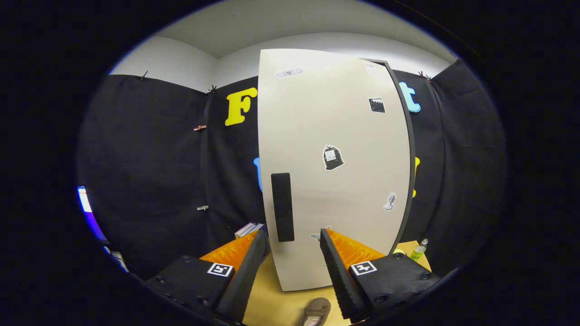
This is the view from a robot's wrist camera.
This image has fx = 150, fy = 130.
(1) I want the depth gap: how far behind the spot at pixel 404,91 is the spot at pixel 188,109? Give it in centimeters.
Solution: 12.3 cm
(2) What's the distance between the spot at pixel 183,195 and the spot at pixel 238,181? Give it in centimeters.
Solution: 39.8 cm
(3) distance camera the spot at pixel 222,222
Give it in centimeters.
Solution: 93.3 cm
(4) What's the distance between the spot at pixel 238,105 and the spot at pixel 188,109? Give it in centimeters.
Solution: 39.4 cm
(5) Are the camera and the spot at pixel 238,181 less than 200 cm apart? (Y/N)
Solution: Y
(6) How far off is the spot at pixel 216,246 from the spot at pixel 222,222? Give it in centimeters.
Solution: 27.0 cm
